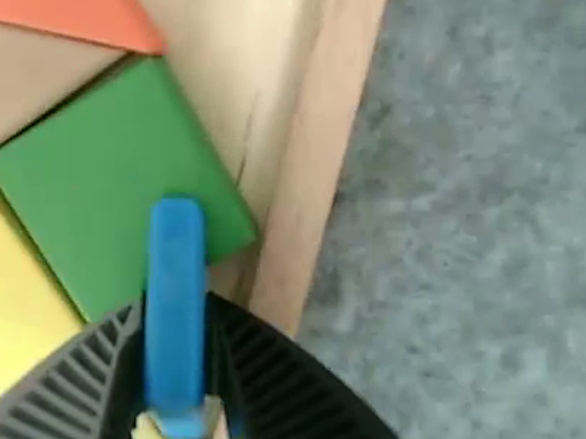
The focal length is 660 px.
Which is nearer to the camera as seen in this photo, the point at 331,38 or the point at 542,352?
the point at 331,38

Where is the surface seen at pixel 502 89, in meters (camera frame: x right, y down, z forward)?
(0.034, -0.021, 0.114)

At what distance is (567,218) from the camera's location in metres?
0.12

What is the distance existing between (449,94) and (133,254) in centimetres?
6.1

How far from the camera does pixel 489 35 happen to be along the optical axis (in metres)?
0.11

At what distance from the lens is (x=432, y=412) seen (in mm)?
130

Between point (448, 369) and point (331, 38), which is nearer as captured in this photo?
point (331, 38)

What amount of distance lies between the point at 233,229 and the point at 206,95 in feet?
0.08

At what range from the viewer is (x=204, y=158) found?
0.358 feet

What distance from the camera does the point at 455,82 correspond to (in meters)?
0.11

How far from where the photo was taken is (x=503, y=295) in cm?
12.3

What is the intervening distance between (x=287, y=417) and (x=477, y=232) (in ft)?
0.16

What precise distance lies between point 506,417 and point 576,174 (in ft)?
0.16

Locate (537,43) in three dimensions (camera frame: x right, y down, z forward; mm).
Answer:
(39, -28, 112)

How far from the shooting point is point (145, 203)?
11.1 centimetres

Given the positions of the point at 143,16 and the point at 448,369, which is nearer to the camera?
the point at 143,16

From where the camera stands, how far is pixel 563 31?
0.11 meters

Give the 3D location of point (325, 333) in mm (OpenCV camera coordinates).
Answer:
(6, 22, 126)

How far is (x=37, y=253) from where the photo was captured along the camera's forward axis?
0.12 m

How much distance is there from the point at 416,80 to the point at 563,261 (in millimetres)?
41

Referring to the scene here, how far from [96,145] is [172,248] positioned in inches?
0.90
